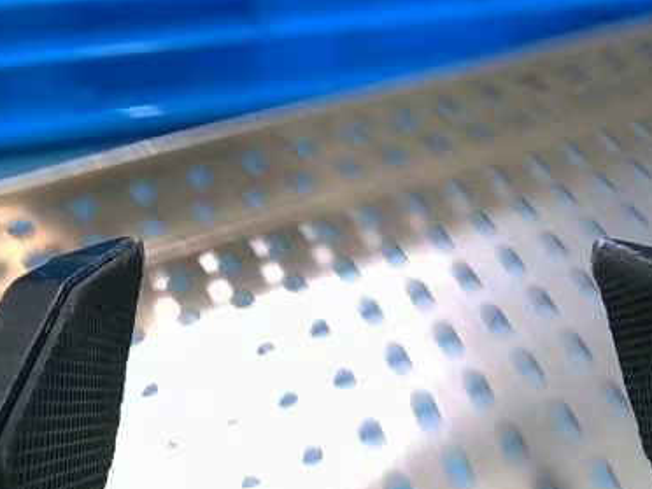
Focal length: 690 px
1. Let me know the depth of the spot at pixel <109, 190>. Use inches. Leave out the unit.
6.3
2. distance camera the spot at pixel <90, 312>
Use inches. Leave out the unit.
3.1
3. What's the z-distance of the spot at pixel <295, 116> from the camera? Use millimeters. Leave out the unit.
170
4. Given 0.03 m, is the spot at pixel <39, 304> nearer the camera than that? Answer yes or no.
no
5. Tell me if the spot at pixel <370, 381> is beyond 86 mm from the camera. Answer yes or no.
yes
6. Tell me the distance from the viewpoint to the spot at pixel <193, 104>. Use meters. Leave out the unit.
0.200
